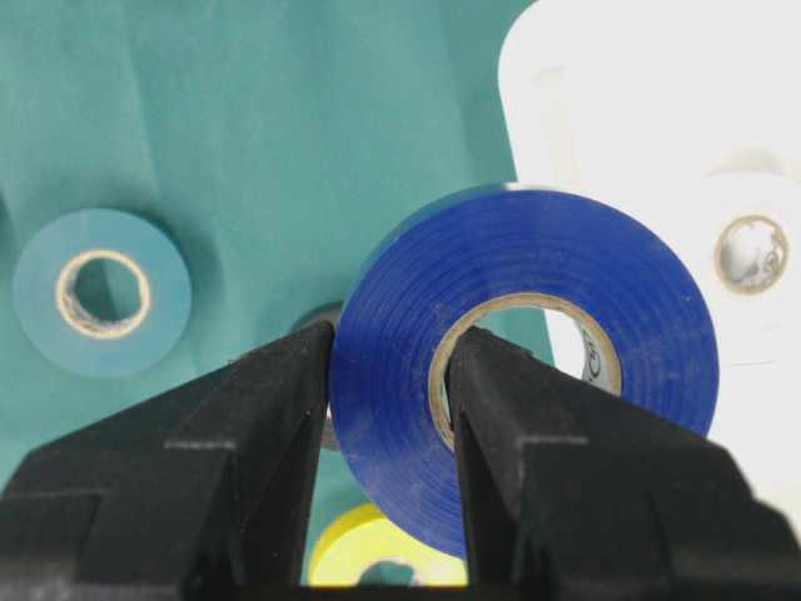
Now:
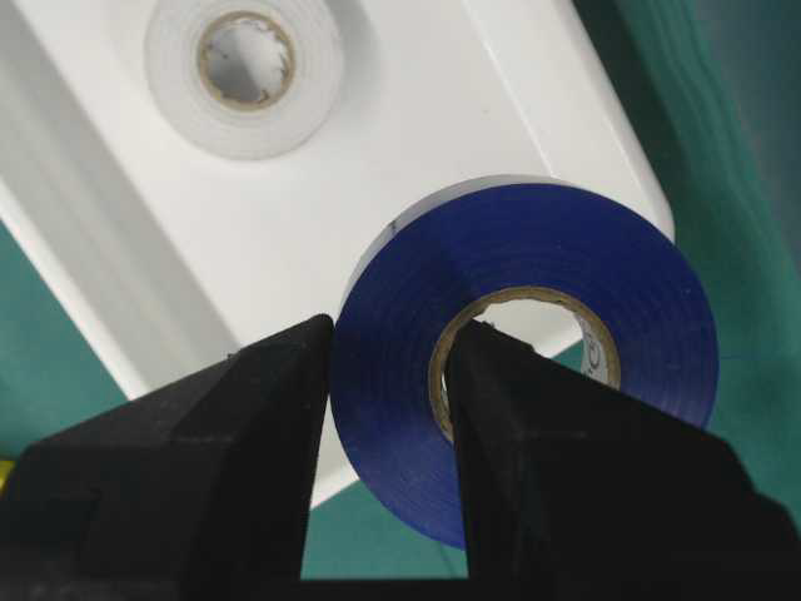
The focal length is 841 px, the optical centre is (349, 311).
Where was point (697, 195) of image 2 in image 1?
out of view
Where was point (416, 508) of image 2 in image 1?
moved
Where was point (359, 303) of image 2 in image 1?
moved
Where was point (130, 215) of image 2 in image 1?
hidden
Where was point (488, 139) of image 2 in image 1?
out of view
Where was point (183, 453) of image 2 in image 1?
on the gripper
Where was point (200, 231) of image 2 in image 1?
hidden
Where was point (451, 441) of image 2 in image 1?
moved
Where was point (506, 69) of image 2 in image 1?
out of view
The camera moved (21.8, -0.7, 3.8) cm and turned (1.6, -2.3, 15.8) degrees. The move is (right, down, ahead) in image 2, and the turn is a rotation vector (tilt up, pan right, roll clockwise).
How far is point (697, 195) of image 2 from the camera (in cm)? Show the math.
Same point in image 1: out of view, so can't triangulate
Depth: about 38.0 cm
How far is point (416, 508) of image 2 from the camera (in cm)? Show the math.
Same point in image 1: it moved, so can't triangulate
Depth: about 15.9 cm
